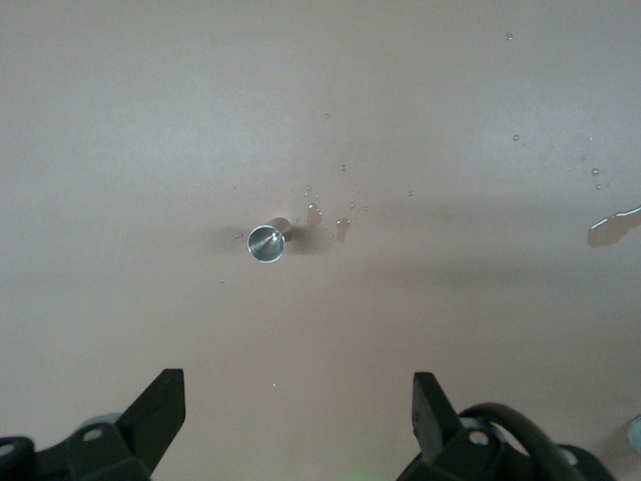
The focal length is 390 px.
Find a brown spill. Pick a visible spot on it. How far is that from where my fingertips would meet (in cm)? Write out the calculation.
Where the fingertips would meet: at (299, 391), depth ≈ 16.4 cm
Brown spill: at (612, 229), depth ≈ 60.0 cm
Ahead = object depth - fingertip depth = 60.0 - 16.4 = 43.6 cm
Right of the fingertips ≈ 46.1 cm
Down from the fingertips ≈ -8.6 cm
Straight-line distance = √(ahead² + right² + down²) = √(43.6² + 46.1² + (-8.6)²) = 64.0 cm
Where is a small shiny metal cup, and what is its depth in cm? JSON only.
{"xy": [266, 244], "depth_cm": 51.7}
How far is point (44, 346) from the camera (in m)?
0.661
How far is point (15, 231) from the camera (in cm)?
62.5
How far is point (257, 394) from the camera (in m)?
0.667
